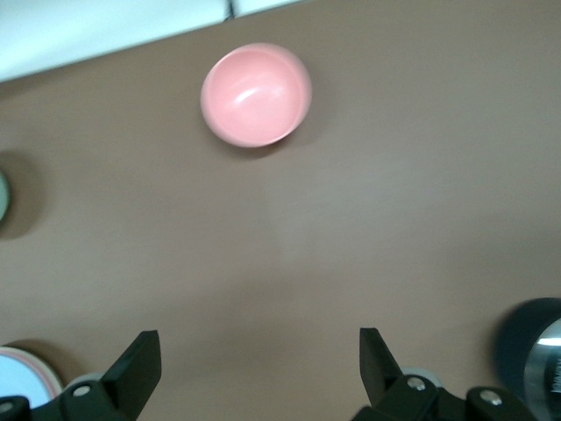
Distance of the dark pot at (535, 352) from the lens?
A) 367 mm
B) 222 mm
A
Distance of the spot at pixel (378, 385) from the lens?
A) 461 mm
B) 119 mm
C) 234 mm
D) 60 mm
B
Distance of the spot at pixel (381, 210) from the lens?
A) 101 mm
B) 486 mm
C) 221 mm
B
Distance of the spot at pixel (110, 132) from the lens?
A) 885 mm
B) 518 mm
B
